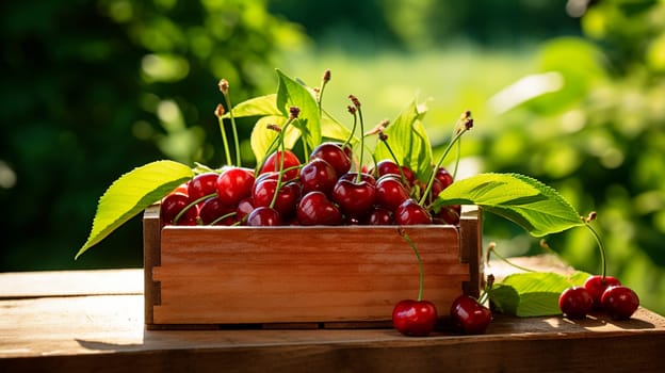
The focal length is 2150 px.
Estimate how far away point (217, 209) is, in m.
1.307
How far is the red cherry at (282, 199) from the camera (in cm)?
128.3
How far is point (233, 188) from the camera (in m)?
1.300
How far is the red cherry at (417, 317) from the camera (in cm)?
123.9
